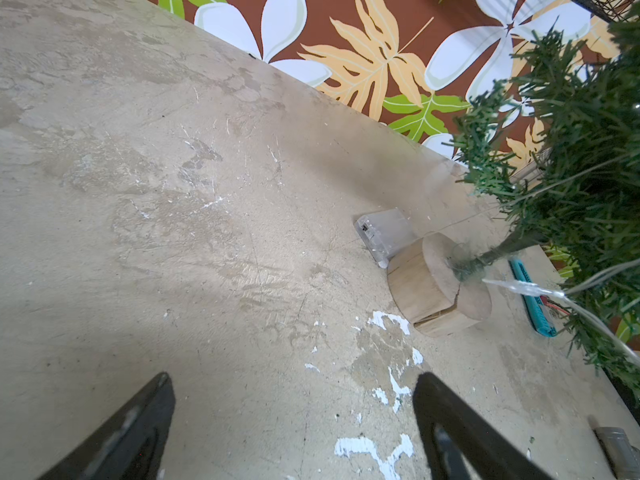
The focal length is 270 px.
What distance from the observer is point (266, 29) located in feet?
1.34

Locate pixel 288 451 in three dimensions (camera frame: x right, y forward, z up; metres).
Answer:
(-0.020, 0.165, -0.121)

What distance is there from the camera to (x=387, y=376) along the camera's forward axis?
0.23 m

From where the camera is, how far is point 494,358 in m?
0.34

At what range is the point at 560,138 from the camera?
186mm

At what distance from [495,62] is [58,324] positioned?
0.70 metres

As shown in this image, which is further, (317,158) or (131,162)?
(317,158)

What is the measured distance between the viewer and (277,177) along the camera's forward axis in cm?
29.5

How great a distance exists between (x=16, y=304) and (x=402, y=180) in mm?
465

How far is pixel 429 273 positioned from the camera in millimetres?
260

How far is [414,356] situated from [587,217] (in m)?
0.16

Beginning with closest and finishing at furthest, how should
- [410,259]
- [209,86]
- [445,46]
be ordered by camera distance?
1. [410,259]
2. [209,86]
3. [445,46]

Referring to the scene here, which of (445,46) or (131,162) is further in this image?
(445,46)

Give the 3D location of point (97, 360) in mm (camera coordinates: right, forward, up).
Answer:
(-120, 135, -61)

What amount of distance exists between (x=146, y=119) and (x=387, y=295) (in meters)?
0.29

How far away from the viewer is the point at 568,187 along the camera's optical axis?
0.20 metres

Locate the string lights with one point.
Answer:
[524, 287]

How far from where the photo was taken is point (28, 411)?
0.11 meters
